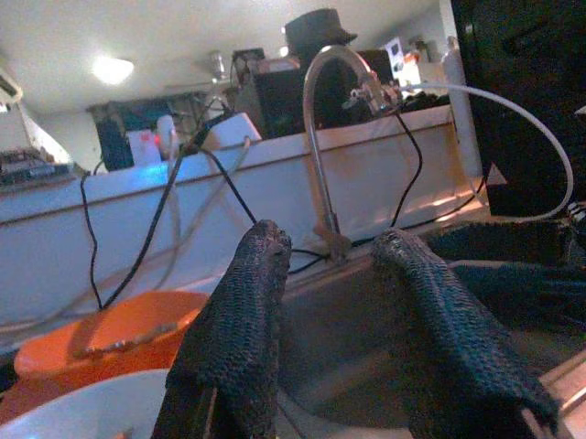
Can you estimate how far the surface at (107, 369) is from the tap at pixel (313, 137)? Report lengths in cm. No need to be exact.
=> 44
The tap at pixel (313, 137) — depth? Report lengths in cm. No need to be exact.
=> 61
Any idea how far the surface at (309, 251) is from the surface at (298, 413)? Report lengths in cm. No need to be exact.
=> 39
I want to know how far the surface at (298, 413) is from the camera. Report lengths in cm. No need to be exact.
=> 28
